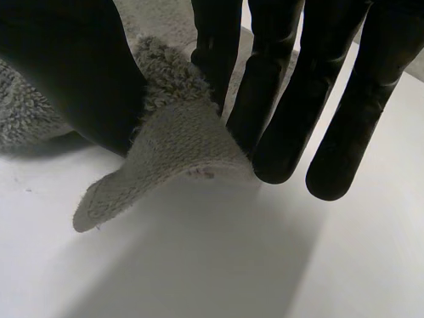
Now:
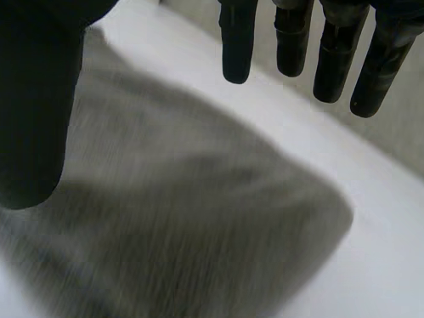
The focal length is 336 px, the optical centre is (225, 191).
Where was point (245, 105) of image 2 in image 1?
out of view
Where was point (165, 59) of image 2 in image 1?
out of view
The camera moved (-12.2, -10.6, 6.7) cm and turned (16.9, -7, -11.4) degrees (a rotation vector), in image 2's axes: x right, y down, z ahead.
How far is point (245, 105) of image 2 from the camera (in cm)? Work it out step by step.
Same point in image 1: out of view, so can't triangulate
Estimated depth ≈ 56.8 cm
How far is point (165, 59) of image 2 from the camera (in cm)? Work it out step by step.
Same point in image 1: out of view, so can't triangulate
Estimated depth ≈ 60.1 cm
